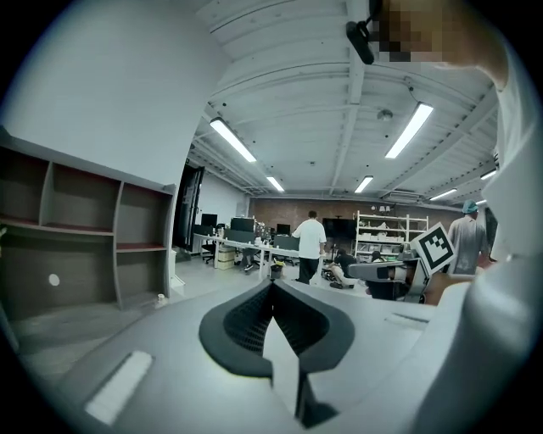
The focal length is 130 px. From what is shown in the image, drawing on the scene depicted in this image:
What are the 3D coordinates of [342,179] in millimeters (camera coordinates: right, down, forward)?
(2250, -1219, 3668)

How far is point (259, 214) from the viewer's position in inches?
208.98

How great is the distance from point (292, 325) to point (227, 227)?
3.249 metres

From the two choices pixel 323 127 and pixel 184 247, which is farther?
pixel 184 247

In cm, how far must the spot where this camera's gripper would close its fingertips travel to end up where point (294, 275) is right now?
329.5

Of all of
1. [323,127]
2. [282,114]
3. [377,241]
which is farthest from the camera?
[377,241]

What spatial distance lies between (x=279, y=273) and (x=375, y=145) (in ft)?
10.831

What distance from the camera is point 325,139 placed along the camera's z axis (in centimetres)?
211.3

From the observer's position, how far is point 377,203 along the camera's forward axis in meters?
4.001

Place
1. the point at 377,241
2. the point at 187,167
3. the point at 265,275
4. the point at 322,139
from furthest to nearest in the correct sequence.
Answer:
the point at 377,241, the point at 187,167, the point at 265,275, the point at 322,139

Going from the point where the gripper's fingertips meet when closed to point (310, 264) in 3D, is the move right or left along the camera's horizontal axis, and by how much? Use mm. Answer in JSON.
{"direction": "right", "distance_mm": 657}

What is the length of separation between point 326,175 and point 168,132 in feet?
12.700

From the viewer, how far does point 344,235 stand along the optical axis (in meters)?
4.298

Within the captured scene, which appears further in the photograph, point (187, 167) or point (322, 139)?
point (187, 167)

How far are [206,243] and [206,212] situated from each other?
0.986 meters

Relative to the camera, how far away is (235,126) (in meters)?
2.006

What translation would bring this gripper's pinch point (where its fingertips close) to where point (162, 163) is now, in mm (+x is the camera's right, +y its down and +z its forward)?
(-616, -358, 444)

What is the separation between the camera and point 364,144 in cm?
196.6

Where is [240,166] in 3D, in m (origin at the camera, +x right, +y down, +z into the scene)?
(-0.910, -1.509, 3.567)

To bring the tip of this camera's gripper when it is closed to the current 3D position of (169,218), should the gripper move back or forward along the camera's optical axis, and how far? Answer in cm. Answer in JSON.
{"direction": "forward", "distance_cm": 43.2}

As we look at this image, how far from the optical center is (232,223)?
2878mm

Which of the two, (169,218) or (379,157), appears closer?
(169,218)

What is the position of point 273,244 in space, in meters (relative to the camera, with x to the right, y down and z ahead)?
(0.043, 0.522, 2.425)

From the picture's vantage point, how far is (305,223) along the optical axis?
7.059 feet

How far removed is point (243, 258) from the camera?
9.708 ft

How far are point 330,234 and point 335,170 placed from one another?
2324 mm

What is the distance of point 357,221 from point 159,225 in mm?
5011
